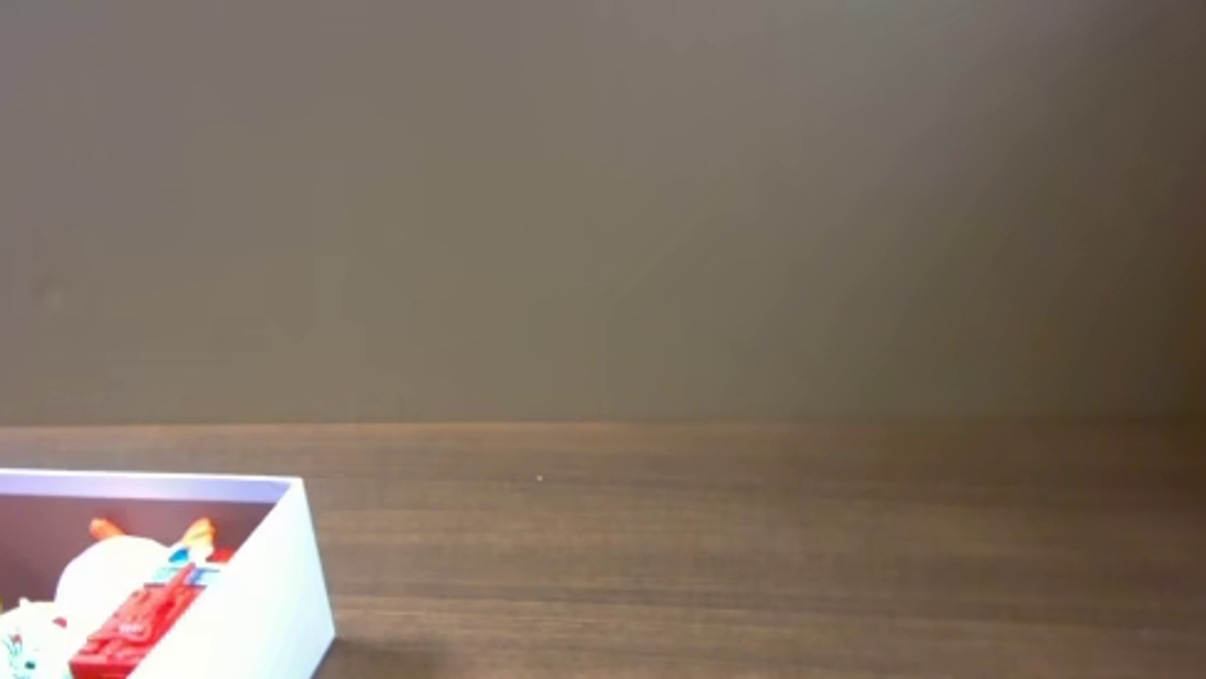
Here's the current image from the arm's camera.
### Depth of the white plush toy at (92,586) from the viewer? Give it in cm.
35.6 cm

